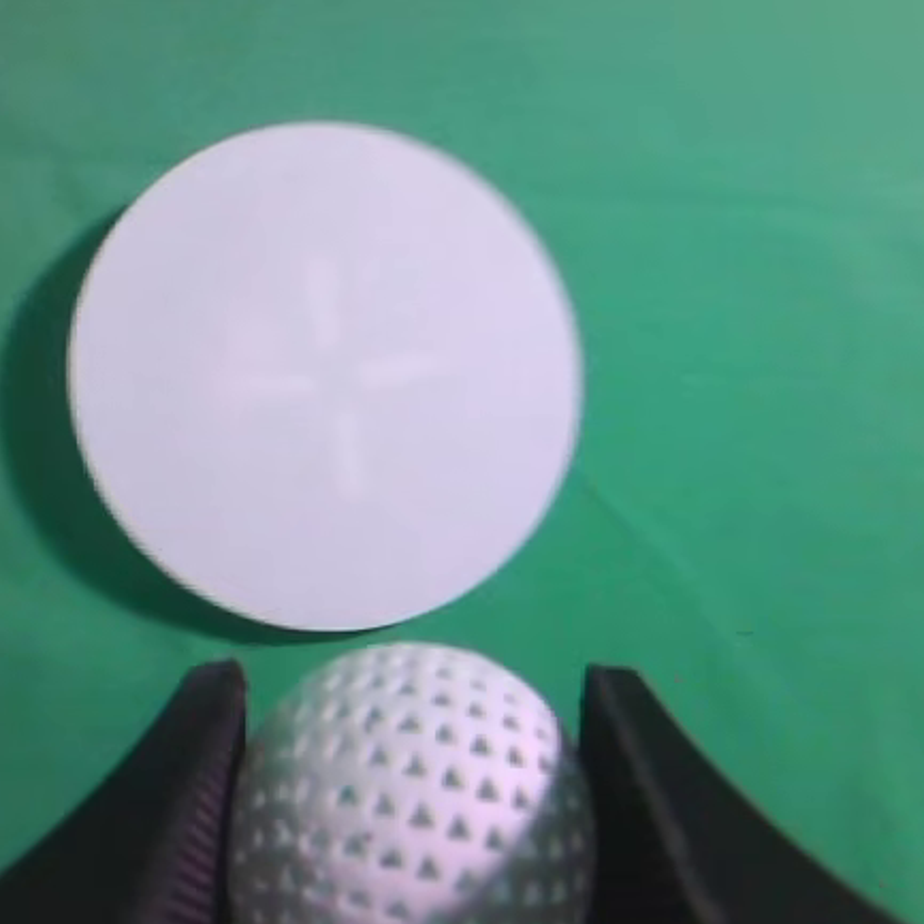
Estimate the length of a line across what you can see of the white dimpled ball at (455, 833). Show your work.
Physical span: about 3.4 cm
Endpoints: (235, 833), (590, 833)
Span in pixels = 590 - 235 = 355 px
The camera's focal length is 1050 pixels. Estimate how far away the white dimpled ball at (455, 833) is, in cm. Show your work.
Distance from the camera = focal length * physical span / span in pixels = 1050 * 3.4 / 355 = 10.1 cm
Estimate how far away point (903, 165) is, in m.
0.266
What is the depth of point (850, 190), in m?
0.265
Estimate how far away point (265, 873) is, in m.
0.098
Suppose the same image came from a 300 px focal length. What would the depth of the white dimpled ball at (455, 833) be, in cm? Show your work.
Distance from the camera = focal length * physical span / span in pixels = 300 * 3.4 / 355 = 2.9 cm
